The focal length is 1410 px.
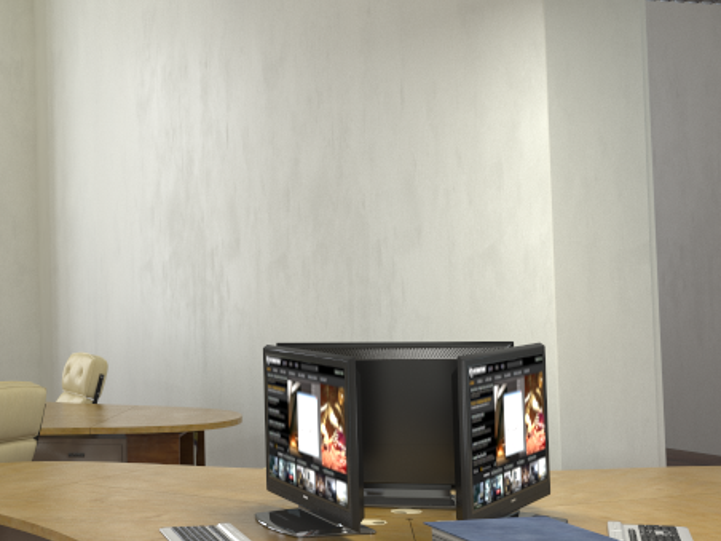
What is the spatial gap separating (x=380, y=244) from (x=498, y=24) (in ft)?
4.76

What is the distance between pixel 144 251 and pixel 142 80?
1271 millimetres

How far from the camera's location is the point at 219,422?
7708 mm

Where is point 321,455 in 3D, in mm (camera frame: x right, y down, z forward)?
(-126, 570, 4474)

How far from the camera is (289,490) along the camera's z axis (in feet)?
15.6

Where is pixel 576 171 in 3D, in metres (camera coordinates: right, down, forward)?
(0.94, -0.45, 6.67)

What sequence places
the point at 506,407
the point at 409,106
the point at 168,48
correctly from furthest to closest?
the point at 168,48 → the point at 409,106 → the point at 506,407

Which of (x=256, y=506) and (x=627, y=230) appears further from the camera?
(x=627, y=230)

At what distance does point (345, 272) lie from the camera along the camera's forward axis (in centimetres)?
805

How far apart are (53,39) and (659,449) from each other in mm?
7044

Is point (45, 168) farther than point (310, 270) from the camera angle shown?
Yes

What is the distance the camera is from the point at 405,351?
5.08 metres

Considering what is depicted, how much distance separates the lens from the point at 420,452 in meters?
5.04

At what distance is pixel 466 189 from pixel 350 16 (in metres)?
1.42

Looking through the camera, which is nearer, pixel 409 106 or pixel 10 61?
pixel 409 106

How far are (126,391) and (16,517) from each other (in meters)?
6.15

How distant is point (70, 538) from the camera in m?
4.33

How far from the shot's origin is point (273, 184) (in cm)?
873

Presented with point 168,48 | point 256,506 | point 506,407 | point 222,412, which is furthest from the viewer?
point 168,48

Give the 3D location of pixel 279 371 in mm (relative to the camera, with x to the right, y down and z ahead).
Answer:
(-271, 337, 4817)

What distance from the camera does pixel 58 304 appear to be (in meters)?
12.0

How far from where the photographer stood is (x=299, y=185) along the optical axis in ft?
27.8

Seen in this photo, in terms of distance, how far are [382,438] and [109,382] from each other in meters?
6.35
